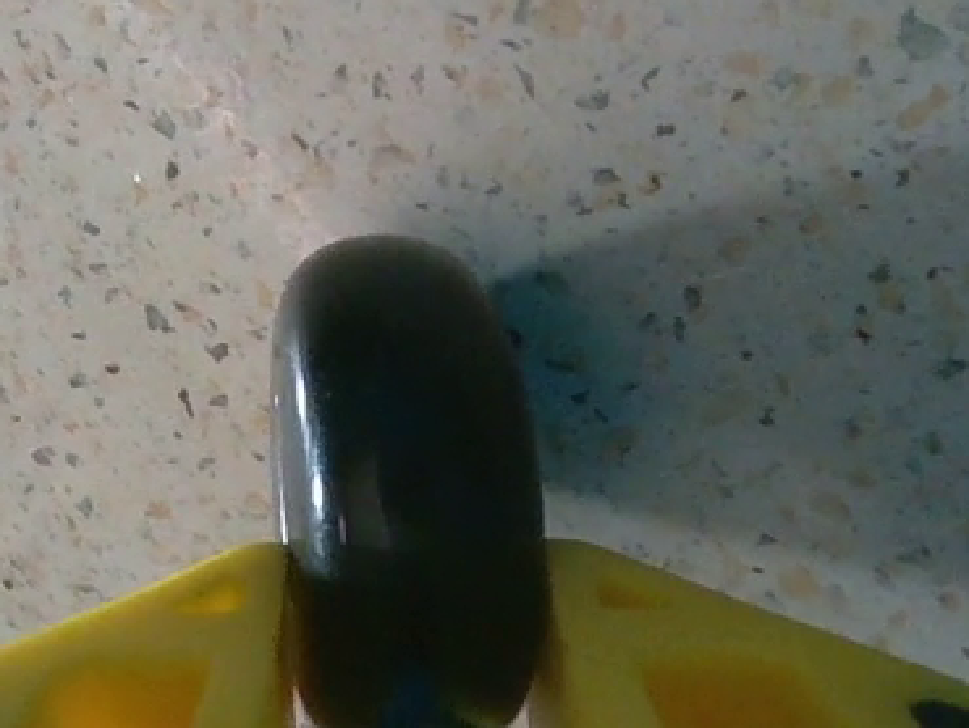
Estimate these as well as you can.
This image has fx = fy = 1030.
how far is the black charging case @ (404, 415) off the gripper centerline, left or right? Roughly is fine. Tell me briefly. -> Estimate: 1 millimetre to the left.
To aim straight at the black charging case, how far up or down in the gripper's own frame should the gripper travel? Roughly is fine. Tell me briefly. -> 22 millimetres up in the wrist view.
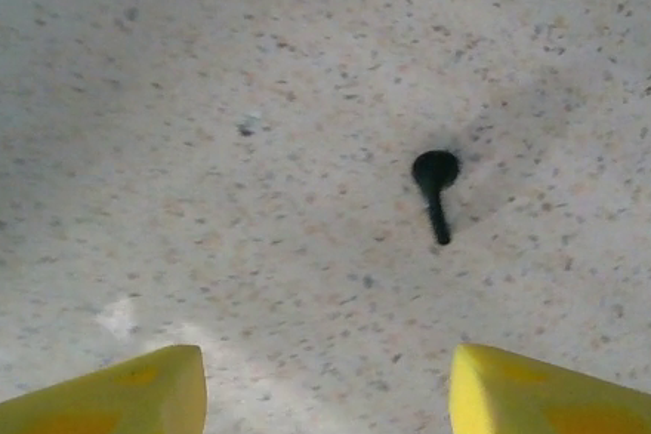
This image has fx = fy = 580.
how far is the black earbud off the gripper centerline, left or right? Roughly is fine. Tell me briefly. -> Estimate: 38 millimetres to the right.
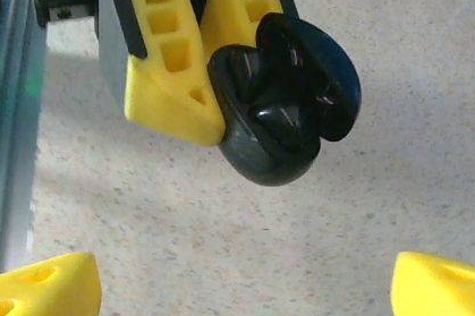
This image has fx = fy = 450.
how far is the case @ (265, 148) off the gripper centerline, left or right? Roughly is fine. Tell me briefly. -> Estimate: 7 millimetres to the right.
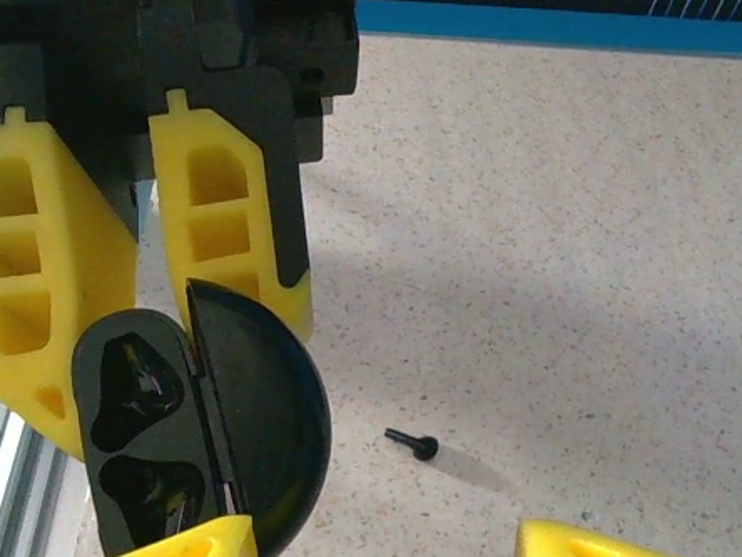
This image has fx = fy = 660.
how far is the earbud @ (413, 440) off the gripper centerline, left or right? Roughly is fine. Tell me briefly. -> Estimate: 16 millimetres to the right.
